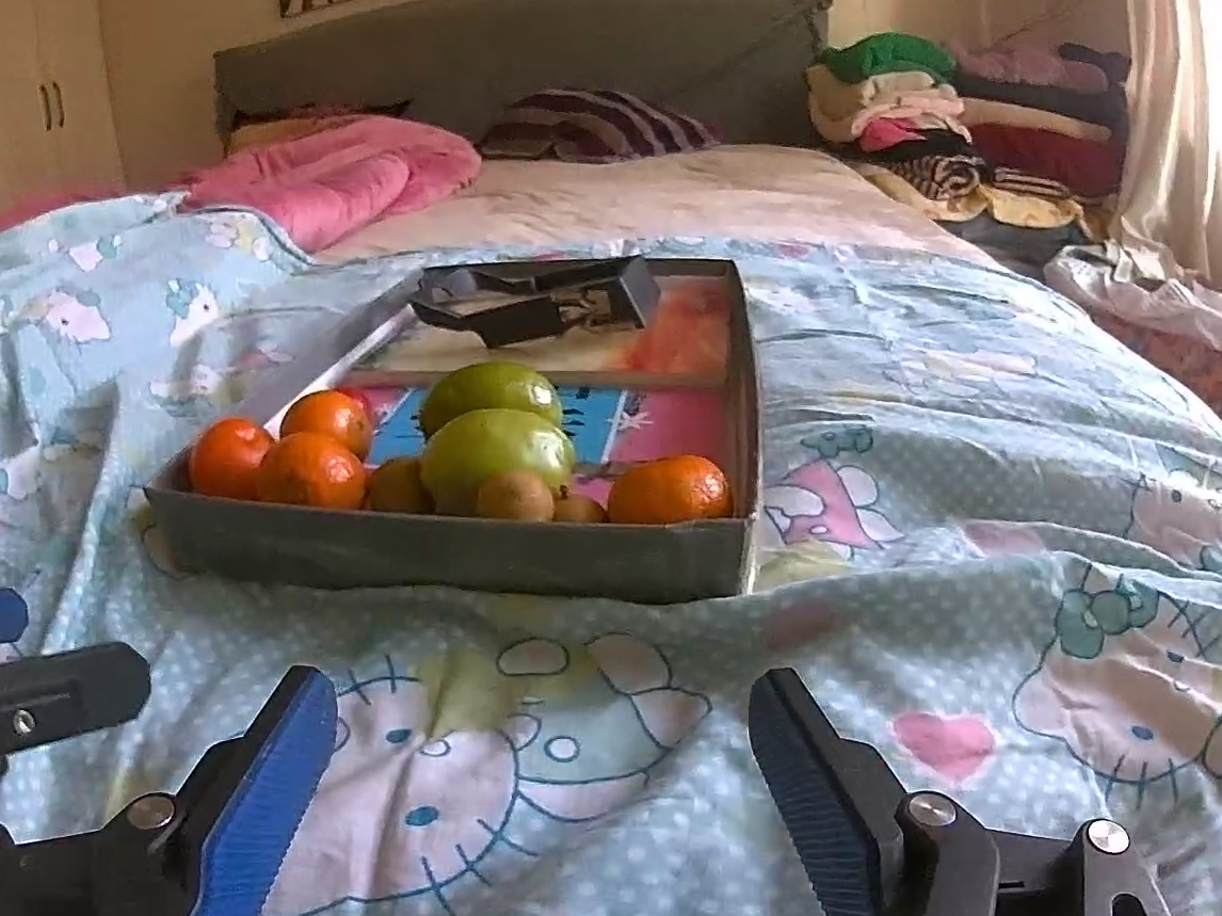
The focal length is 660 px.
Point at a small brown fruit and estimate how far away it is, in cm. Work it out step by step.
Location: (516, 496)
Opposite edges: (477, 493), (554, 497)
Span in pixels = √((554 − 477)² + (497 − 493)²) = 77 px
Physical span ≈ 2.3 cm
Depth = focal length × physical span / span in pixels = 660 × 2.3 / 77 = 19.7 cm
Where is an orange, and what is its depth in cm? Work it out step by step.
Location: (681, 486)
Opposite edges: (608, 497), (727, 483)
Span in pixels = √((727 − 608)² + (497 − 483)²) = 120 px
Physical span ≈ 3.6 cm
Depth = focal length × physical span / span in pixels = 660 × 3.6 / 120 = 19.8 cm
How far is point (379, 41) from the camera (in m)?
1.791
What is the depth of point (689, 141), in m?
1.475
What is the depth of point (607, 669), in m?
0.186
